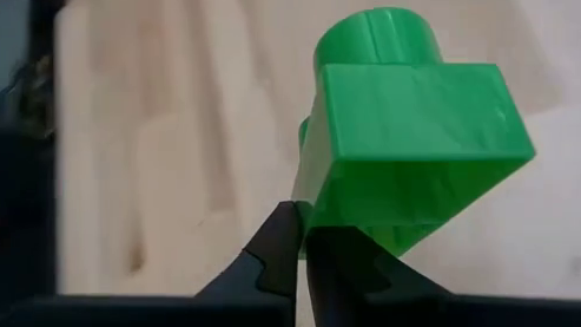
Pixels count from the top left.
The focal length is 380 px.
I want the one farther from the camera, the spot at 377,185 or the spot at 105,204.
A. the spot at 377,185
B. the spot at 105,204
B. the spot at 105,204
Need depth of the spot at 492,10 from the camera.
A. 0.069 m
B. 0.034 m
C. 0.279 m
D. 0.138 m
C. 0.279 m
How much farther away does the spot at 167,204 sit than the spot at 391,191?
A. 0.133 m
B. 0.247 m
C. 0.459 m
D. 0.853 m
B. 0.247 m
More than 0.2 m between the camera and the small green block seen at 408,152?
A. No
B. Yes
A. No
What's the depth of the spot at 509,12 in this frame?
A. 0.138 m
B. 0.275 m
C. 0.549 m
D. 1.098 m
B. 0.275 m
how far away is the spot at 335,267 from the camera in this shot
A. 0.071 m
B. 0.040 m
A. 0.071 m
